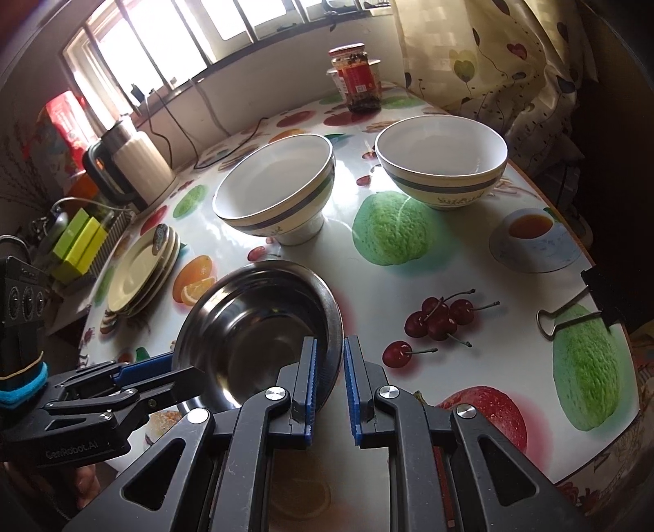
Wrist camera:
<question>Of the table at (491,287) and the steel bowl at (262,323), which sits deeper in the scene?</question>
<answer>steel bowl</answer>
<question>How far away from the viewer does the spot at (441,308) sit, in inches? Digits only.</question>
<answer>6.1</answer>
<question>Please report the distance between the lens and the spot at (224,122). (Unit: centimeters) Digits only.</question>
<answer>56.9</answer>
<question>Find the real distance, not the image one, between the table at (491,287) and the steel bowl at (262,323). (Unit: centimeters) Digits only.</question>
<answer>16.7</answer>
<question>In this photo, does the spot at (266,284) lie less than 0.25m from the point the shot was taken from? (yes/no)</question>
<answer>yes</answer>
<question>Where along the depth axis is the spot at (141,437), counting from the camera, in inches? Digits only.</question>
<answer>6.4</answer>
